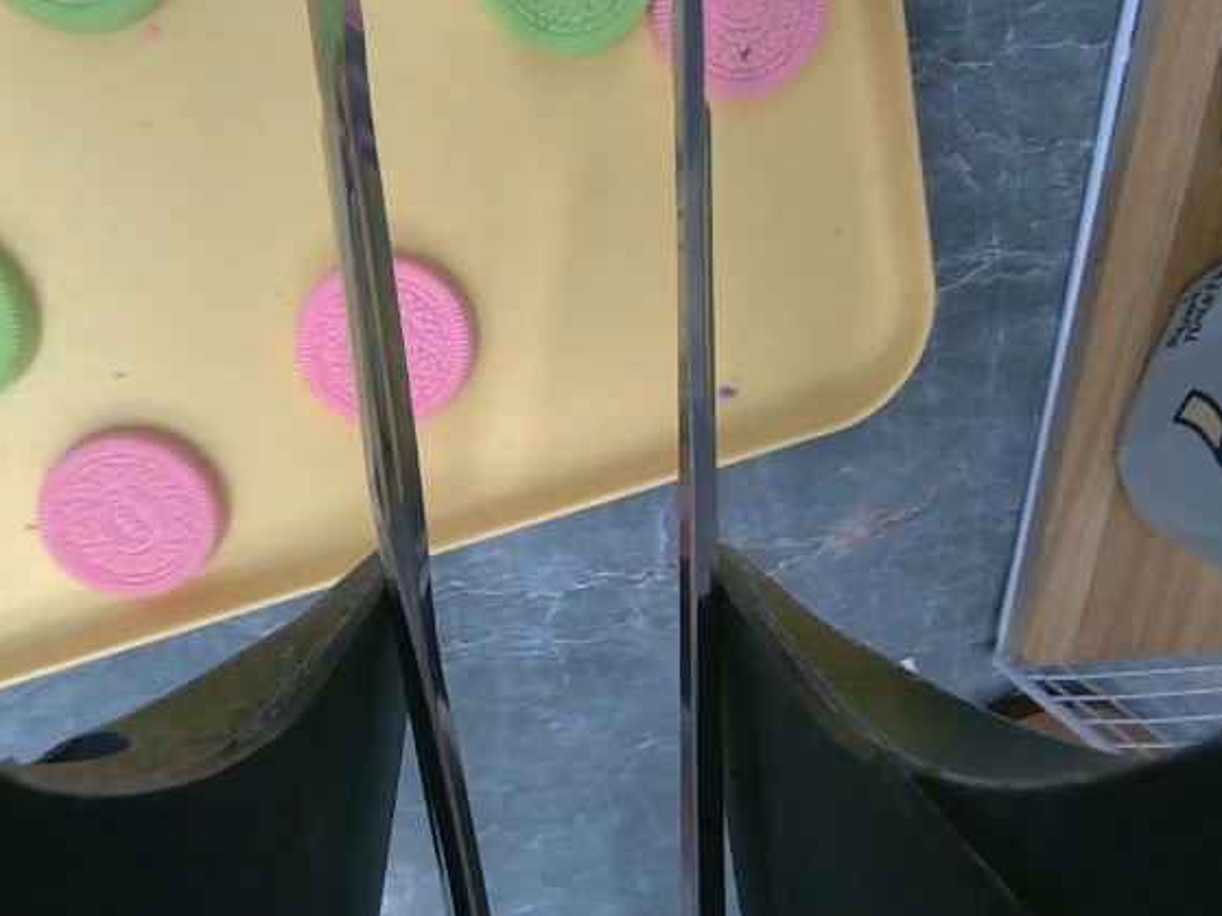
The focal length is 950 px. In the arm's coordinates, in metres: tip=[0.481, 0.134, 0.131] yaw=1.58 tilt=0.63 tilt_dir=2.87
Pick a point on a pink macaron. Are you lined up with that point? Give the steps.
Pink macaron: at (761, 62)
Spot straight below the gripper: (478, 407)
Gap right in the image ≈ 0.073 m
Gap up in the image ≈ 0.087 m
Image right, in the arm's axes = (cos(yaw), sin(yaw)) = (cos(1.58), sin(1.58)) = (-0.009, 1.000)
Image up, in the arm's axes = (-sin(yaw), cos(yaw)) = (-1.000, -0.009)
Move = gap right × image right + gap up × image up = 0.073 × (-0.009, 1.000) + 0.087 × (-1.000, -0.009) = (-0.088, 0.072) m
New position = tip + move = (0.481, 0.134) + (-0.088, 0.072) = (0.393, 0.206) m
Length of the move = √((-0.088)² + 0.072²) = 0.114 m
Lined up (within 0.02 m)? 0.114 ≥ 0.02, so no
